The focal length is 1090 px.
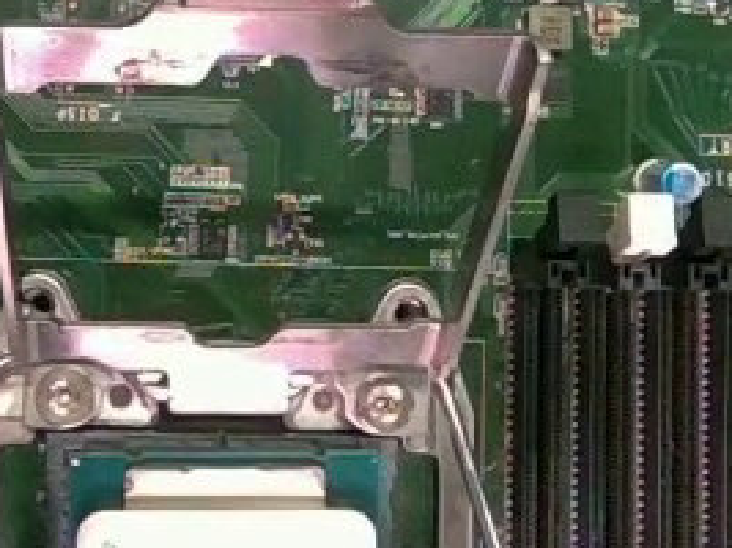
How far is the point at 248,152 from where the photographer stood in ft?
0.54

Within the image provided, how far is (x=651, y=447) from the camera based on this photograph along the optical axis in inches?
6.90

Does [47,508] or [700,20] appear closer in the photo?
[47,508]

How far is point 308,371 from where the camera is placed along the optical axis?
16.2 cm

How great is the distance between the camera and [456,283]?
6.71 inches

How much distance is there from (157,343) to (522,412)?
2.20 inches

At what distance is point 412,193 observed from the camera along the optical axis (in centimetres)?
17.0

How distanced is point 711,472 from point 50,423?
97mm

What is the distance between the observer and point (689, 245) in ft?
0.54

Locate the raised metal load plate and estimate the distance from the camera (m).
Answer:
(264,97), 0.165 m

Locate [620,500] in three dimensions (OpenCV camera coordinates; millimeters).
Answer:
(37, 33, 175)

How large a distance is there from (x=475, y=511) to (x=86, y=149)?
7.9cm

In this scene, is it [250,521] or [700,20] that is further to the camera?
[700,20]

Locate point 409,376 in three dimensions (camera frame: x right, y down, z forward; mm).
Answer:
(6, 15, 166)

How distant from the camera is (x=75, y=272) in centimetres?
16.0

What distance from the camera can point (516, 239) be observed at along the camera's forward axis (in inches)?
6.81

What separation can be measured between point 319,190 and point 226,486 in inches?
1.80
